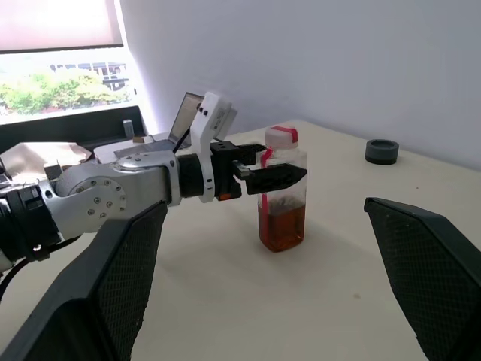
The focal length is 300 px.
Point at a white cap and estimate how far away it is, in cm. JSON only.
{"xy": [279, 137], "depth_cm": 31.4}
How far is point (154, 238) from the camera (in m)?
0.092
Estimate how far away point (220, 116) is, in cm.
29.3
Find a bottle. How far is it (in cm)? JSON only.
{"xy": [281, 208], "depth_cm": 35.2}
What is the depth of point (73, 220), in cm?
24.7
